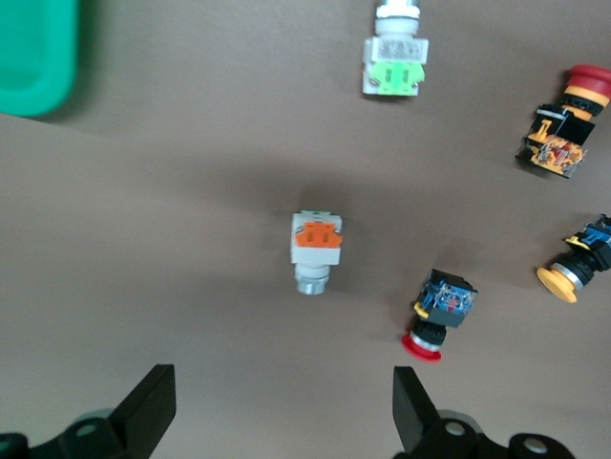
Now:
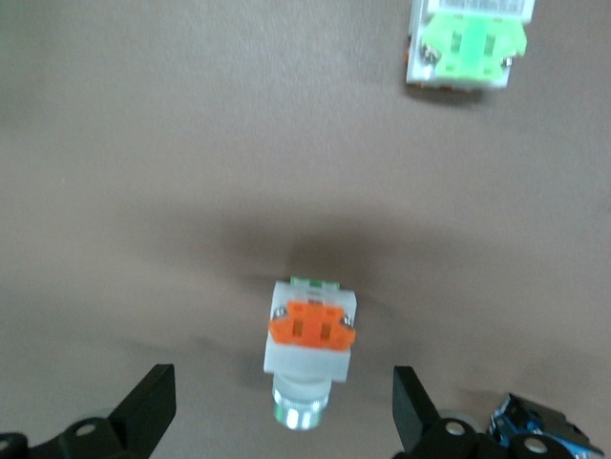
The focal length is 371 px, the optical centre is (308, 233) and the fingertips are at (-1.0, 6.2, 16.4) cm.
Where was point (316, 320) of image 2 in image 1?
[320, 231]
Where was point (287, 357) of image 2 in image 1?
[305, 253]
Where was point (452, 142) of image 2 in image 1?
[391, 124]
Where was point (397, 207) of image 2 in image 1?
[362, 164]
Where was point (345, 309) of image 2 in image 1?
[335, 224]
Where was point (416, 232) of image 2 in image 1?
[373, 178]
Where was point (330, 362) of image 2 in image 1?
[329, 255]
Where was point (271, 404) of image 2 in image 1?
[294, 285]
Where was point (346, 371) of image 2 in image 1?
[338, 259]
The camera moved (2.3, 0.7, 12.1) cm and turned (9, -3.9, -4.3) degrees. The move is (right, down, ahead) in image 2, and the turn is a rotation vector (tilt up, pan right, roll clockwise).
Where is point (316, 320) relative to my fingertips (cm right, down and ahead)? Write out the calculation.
In image 1: (320, 231)
Lens distortion: small
Corrected for the turn = (320, 231) rotated by (-9, 3.9, 4.3) degrees = (344, 292)
Parallax in x = 344 − 316 = 28 px
Pixels from centre = 344 − 308 = 36 px
Depth = (focal length × move right − pixels from centre × move ahead) ÷ parallax = (371 × 2.3 − 36 × 12.1) ÷ 28 = (853.3 − 435.6) ÷ 28 = 417.7 ÷ 28 = 14.9 cm
Right of the camera = (x − centre x) × depth ÷ focal length = (316 − 308) × 14.9 ÷ 371 = 0.3 cm
Down from the camera = (y − centre y) × depth ÷ focal length = (320 − 233) × 14.9 ÷ 371 = 3.5 cm
Offset = (right, down, depth) − fingertips = (0.3, 3.5, 14.9) − (-1.0, 6.2, 16.4) = (1.3, -2.7, -1.5) cm
Between the fingers? no
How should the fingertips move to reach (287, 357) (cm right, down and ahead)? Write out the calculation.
In image 1: (305, 253)
Lens distortion: small
Corrected for the turn = (305, 253) rotated by (-9, 3.9, 4.3) degrees = (327, 313)
Parallax in y = 313 − 357 = -44 px
Pixels from centre = 313 − 233 = 80 px
Depth = (focal length × move down − pixels from centre × move ahead) ÷ parallax = (371 × 0.7 − 80 × 12.1) ÷ (-44) = (259.7 − 968) ÷ (-44) = -708.3 ÷ (-44) = 16.1 cm
Right of the camera = (x − centre x) × depth ÷ focal length = (287 − 308) × 16.1 ÷ 371 = -0.9 cm
Down from the camera = (y − centre y) × depth ÷ focal length = (357 − 233) × 16.1 ÷ 371 = 5.4 cm
Offset = (right, down, depth) − fingertips = (-0.9, 5.4, 16.1) − (-1.0, 6.2, 16.4) = (0.1, -0.8, -0.3) cm
Between the fingers? yes
